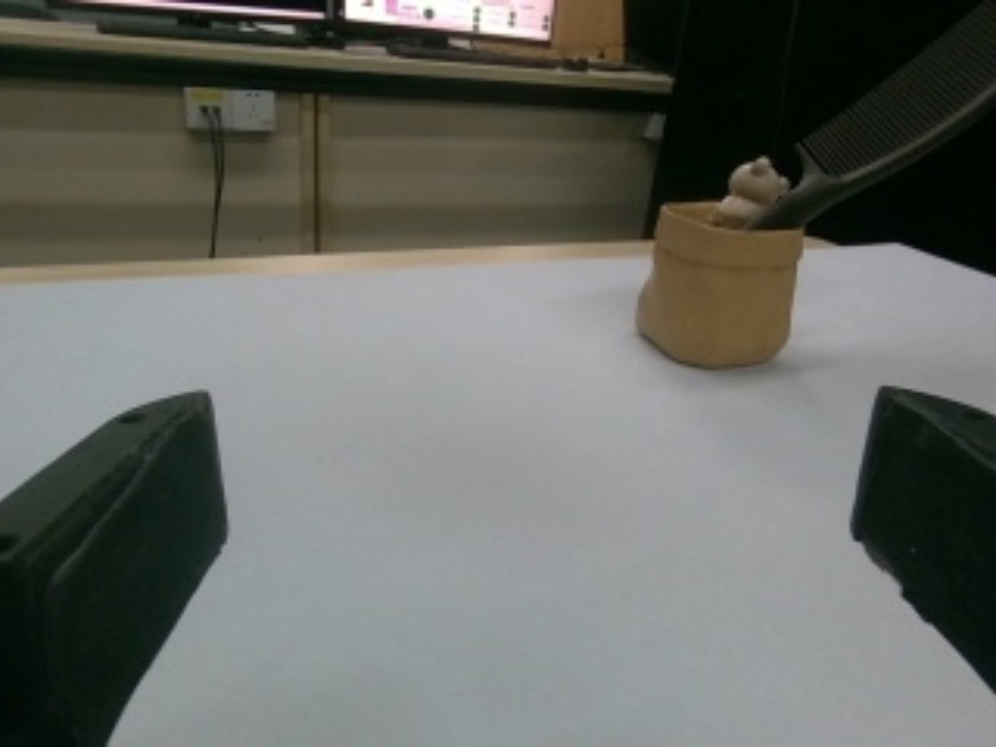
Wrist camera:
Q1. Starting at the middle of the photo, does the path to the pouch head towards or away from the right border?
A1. Towards.

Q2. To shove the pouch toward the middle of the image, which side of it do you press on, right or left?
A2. Right.

